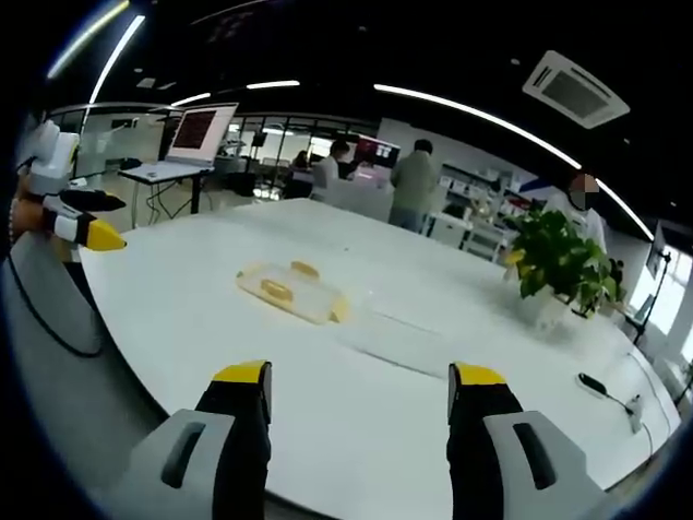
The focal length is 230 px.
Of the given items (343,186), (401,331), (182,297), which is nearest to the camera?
(182,297)

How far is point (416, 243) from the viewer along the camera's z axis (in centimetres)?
98.1

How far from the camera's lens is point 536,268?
1.471ft

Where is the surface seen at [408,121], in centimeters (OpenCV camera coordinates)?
(150.1, -342.4, 483.4)

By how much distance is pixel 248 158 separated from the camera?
16.250ft

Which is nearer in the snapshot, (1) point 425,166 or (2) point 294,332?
(2) point 294,332

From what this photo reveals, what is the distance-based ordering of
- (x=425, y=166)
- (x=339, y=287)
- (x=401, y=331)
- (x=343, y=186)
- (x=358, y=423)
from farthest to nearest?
(x=425, y=166) → (x=343, y=186) → (x=339, y=287) → (x=401, y=331) → (x=358, y=423)

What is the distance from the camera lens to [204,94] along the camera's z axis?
409.0 centimetres

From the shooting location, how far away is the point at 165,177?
478 millimetres

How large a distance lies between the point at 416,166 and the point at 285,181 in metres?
3.457

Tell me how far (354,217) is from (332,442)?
103.0 cm

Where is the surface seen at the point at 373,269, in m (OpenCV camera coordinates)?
(0.069, 0.024, 0.585)

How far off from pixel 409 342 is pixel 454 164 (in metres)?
5.742

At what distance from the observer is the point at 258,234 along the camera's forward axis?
0.614 metres

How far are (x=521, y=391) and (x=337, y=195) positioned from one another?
1.511m

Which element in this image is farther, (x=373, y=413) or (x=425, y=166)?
(x=425, y=166)

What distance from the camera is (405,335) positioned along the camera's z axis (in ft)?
1.165

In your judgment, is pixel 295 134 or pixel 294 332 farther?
pixel 295 134

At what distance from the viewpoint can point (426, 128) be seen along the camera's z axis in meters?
4.760

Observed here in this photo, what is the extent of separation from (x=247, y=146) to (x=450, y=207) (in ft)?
17.150

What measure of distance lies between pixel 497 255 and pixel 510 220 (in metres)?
2.627

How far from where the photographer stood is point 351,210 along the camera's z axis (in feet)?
5.185

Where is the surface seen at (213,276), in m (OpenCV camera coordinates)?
(-0.243, 0.030, 0.371)
